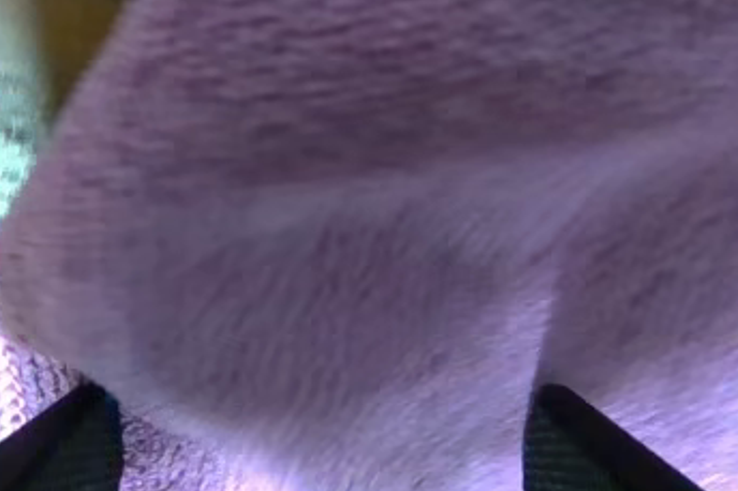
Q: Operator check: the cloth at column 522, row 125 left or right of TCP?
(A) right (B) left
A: (A)
